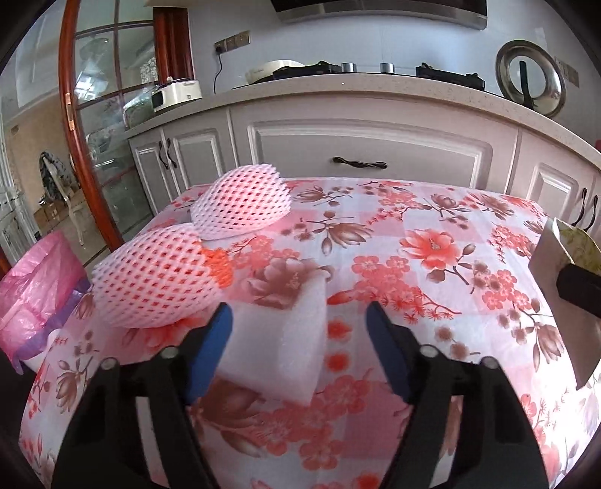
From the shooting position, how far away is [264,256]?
0.245 m

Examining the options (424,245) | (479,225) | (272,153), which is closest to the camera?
(424,245)

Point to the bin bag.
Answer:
(34, 293)

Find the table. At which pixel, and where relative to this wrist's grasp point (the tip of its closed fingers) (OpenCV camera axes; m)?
(432, 286), offset (0.122, 0.001, 0.056)

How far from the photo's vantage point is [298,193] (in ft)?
1.193

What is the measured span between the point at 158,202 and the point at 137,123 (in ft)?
1.904

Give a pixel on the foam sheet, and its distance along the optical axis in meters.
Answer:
(278, 339), 0.164 meters

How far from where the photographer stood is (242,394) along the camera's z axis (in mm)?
129

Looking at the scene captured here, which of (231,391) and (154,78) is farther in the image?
(154,78)

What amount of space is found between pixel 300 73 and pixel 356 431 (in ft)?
2.733

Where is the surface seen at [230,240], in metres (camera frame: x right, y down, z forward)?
(-0.085, -0.008, 0.275)

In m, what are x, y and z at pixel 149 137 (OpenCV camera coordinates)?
(-0.655, -0.475, 0.768)

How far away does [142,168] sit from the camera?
93.0cm

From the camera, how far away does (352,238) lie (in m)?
0.256

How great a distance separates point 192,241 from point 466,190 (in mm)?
450

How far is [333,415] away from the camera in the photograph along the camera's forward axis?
0.115 metres

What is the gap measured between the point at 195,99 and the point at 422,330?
1.340m

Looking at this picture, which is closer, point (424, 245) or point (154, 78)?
point (424, 245)

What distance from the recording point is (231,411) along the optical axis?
11.9 centimetres

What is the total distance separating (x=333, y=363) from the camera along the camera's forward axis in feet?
0.472
